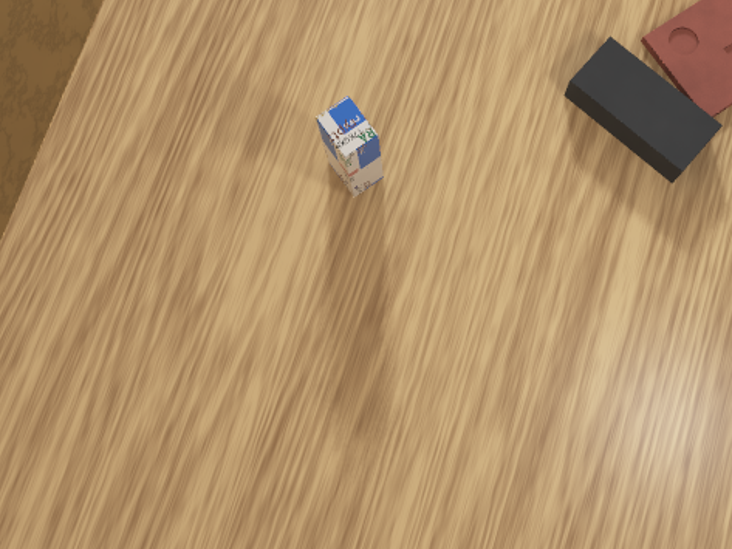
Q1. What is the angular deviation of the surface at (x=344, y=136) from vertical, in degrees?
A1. 89

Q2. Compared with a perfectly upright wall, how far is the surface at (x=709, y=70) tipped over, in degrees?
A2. 90

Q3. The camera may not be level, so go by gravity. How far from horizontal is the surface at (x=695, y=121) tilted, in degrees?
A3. 0

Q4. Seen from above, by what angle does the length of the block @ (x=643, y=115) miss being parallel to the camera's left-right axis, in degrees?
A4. 42

